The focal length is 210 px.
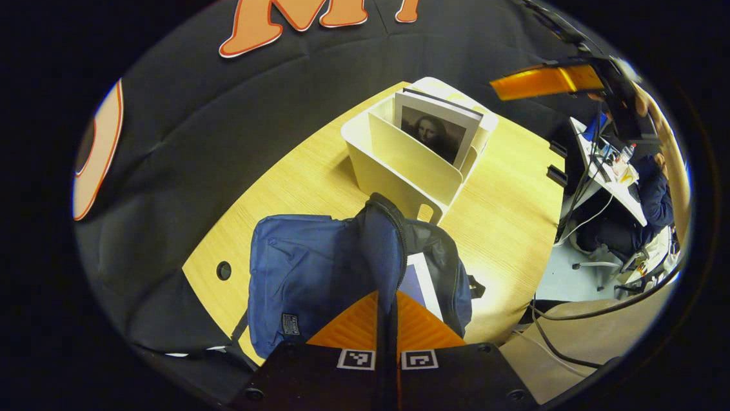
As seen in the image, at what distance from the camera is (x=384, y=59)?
21.28 inches

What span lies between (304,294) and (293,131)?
46.5cm

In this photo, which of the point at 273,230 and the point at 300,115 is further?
the point at 300,115

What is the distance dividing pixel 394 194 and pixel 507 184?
0.329m

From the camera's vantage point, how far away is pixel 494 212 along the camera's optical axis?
16.59 inches

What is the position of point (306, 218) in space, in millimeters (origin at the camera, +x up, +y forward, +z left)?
(-26, 360, 105)

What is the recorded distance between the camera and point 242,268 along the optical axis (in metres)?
0.412

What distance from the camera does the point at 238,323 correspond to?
341mm

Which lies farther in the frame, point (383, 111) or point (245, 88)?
point (383, 111)

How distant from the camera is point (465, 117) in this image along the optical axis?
27.3 centimetres

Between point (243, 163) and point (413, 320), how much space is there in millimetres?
521

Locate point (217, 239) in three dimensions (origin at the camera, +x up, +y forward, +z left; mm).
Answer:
(-101, 455, 410)

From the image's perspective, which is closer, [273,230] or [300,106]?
[273,230]

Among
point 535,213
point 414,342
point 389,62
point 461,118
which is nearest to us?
point 414,342

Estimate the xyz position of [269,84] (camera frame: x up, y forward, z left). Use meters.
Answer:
(0.293, 0.335, 0.209)

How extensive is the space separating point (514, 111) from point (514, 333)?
118.9 cm

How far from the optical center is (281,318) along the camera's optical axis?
10.55 inches

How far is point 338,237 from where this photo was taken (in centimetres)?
34.5

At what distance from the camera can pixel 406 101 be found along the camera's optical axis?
1.073 feet

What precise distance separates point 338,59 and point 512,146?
0.603 m

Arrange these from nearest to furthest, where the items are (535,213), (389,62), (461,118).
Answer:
(461,118), (535,213), (389,62)

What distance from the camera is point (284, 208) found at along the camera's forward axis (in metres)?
0.487

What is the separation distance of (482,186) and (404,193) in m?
0.248
